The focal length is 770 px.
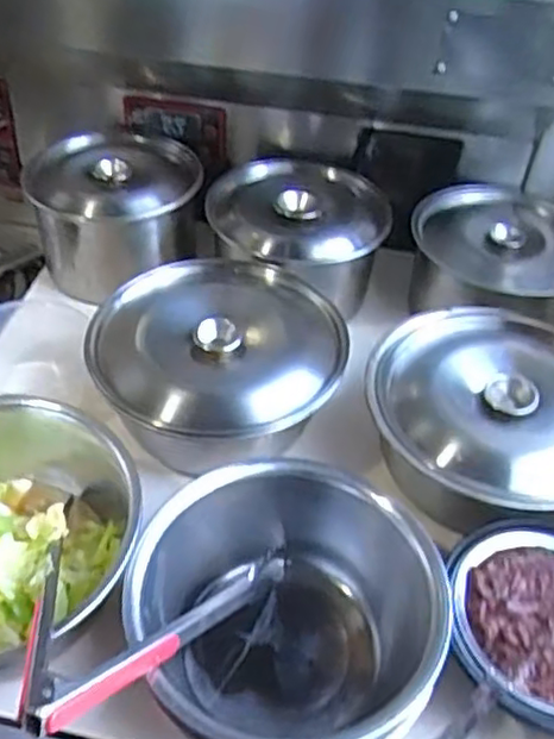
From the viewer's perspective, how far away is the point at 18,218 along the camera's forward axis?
1199 millimetres

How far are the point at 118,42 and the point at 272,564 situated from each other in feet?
1.994

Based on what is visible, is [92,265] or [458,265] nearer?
[92,265]

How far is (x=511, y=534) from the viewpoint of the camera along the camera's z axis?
0.676 meters

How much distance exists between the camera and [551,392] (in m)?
0.753

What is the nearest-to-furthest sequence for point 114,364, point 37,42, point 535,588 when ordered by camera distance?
point 535,588
point 114,364
point 37,42

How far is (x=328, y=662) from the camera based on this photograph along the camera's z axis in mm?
639

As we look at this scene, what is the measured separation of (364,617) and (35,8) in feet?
2.313

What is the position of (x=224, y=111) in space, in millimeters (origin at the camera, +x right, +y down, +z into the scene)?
(-69, -335, 989)

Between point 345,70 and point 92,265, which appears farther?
point 92,265

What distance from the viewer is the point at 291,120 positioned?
970 millimetres

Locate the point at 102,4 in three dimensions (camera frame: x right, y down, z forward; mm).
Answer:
(-191, -401, 828)

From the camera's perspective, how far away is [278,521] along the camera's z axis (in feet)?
2.262

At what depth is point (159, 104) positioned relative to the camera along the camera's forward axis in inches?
40.02

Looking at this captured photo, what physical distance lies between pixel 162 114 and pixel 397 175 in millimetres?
336

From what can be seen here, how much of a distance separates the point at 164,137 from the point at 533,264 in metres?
0.524

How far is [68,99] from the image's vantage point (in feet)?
3.676

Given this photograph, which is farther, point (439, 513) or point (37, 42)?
point (37, 42)

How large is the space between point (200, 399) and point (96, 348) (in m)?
0.120

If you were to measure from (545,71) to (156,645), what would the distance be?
631mm

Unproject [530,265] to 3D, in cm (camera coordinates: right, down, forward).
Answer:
(33.8, -13.9, 103.8)

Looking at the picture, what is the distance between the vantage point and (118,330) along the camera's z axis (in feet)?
2.492

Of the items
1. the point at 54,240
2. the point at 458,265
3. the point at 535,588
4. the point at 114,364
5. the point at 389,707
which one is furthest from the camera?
the point at 458,265
